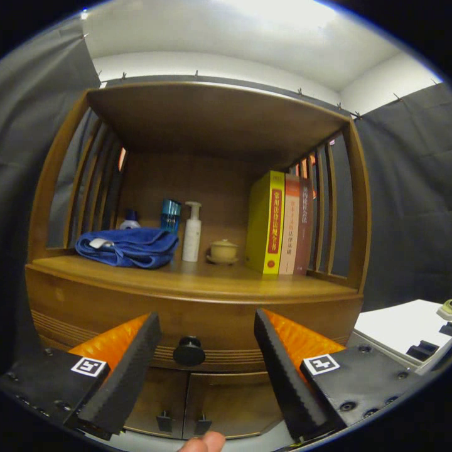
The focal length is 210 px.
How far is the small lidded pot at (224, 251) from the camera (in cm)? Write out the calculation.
Real size ~ 8.4 cm
Opposite edges: (206, 252), (237, 252)
Size in the image = 237 - 206 = 31 px
Distance = focal length * real size / size in the image = 210 * 8.4 / 31 = 56.9 cm
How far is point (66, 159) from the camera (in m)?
0.863
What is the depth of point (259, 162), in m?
0.636
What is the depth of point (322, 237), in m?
0.429
